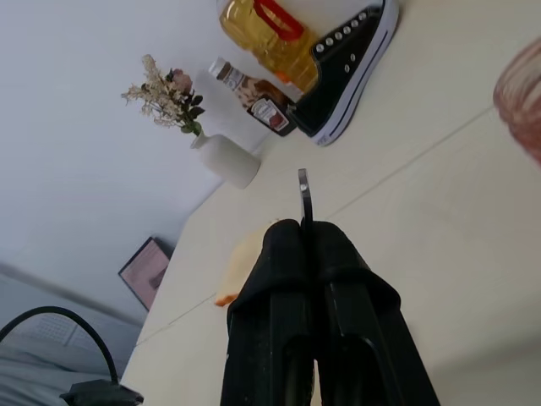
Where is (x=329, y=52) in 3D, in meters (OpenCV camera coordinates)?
(0.090, -0.218, 0.479)

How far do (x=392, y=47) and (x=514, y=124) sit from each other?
385 mm

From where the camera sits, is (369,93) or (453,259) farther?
(369,93)

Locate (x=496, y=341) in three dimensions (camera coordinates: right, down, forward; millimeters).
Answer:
(121, 73, 174)

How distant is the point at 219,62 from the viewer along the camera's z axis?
23.38 inches

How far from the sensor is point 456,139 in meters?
0.278

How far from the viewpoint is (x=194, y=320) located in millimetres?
543

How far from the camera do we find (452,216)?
241 millimetres

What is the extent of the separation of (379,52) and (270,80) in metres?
0.227

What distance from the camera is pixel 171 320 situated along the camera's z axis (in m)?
0.639

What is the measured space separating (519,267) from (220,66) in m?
0.544

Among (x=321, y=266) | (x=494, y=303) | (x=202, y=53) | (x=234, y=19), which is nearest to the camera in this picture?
(x=321, y=266)

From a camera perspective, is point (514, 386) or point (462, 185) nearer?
point (514, 386)

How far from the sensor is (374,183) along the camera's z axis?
0.343 m

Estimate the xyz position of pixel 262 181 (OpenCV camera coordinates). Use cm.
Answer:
(-0.8, -4.0, 63.8)

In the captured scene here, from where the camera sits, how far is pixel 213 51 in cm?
66.4

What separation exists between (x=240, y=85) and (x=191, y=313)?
0.416 m

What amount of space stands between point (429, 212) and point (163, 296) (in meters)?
0.669

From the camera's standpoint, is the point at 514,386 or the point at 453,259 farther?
the point at 453,259

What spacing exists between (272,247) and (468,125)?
270 mm

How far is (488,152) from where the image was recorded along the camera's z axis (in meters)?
0.245

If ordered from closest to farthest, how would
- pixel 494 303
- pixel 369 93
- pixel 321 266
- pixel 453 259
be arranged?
pixel 321 266 < pixel 494 303 < pixel 453 259 < pixel 369 93

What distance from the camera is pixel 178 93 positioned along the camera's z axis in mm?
624
